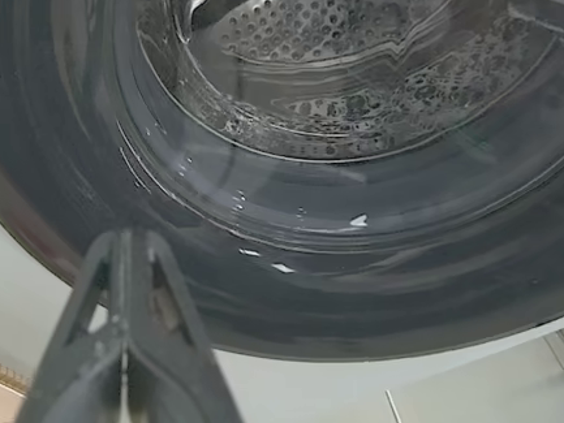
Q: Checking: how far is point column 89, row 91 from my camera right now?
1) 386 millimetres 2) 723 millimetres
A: 1
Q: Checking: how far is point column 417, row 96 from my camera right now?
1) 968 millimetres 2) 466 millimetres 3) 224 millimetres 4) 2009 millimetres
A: 2
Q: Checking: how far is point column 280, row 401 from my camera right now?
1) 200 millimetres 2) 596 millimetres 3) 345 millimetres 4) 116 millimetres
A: 2
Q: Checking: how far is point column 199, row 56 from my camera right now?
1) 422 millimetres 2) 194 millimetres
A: 1
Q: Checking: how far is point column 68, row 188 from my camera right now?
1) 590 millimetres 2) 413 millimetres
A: 2
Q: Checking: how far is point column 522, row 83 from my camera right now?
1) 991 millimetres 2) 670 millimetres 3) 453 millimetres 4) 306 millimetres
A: 3
